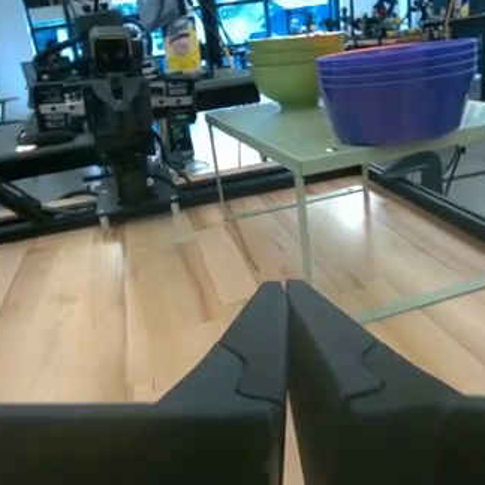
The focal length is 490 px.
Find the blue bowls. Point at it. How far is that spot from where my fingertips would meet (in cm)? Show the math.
Where the fingertips would meet: at (285, 303), depth ~ 10.9 cm
Blue bowls: at (397, 87), depth ~ 32.9 cm
Ahead = object depth - fingertip depth = 32.9 - 10.9 = 22.0 cm
Right of the fingertips ~ 9.7 cm
Down from the fingertips ~ -10.9 cm
Straight-line distance = sqrt(ahead**2 + right**2 + down**2) = sqrt(22.0**2 + 9.7**2 + (-10.9)**2) = 26.4 cm
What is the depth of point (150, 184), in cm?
77.0
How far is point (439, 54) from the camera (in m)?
0.327
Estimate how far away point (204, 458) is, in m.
0.036
